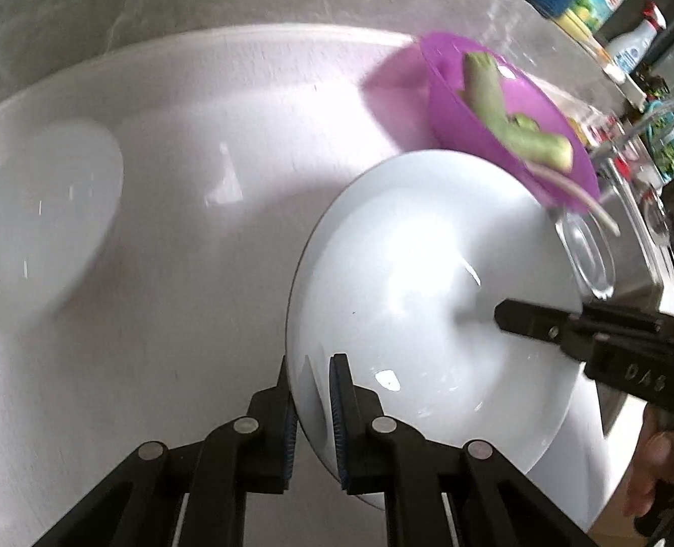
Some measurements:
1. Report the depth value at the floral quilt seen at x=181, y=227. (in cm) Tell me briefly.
No floral quilt in view, so I can't say.
